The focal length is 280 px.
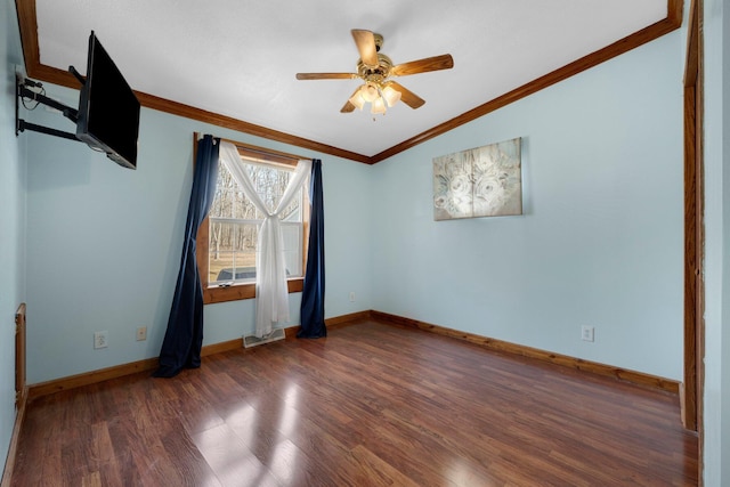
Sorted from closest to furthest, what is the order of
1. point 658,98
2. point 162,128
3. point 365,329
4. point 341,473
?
point 341,473 < point 658,98 < point 162,128 < point 365,329

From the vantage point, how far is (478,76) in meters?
2.58

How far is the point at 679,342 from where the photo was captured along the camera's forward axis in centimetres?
204

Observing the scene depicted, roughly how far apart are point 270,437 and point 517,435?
4.68ft

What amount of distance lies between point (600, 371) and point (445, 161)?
250cm

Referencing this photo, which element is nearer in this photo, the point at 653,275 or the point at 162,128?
the point at 653,275

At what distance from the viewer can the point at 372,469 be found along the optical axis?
1393 millimetres

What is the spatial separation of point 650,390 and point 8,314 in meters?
3.97

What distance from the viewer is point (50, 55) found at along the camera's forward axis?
2002 mm

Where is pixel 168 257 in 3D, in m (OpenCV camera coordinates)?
(-1.82, 0.13, 2.61)

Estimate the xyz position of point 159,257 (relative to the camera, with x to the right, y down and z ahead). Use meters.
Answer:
(-1.87, 0.12, 2.56)

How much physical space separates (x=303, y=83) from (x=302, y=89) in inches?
2.9

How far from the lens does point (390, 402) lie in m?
2.00

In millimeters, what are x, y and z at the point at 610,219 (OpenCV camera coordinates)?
(2017, -197, 2316)

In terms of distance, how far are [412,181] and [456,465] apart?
312cm

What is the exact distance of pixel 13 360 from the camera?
1564 mm

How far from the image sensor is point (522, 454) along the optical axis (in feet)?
4.87

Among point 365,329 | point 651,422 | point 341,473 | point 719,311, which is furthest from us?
point 365,329

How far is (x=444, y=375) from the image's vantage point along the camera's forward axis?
7.85 feet

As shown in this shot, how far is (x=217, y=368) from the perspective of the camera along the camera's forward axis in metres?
2.54

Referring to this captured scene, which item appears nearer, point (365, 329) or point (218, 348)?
point (218, 348)

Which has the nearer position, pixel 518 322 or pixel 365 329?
pixel 518 322

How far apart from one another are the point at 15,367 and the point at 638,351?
419 centimetres
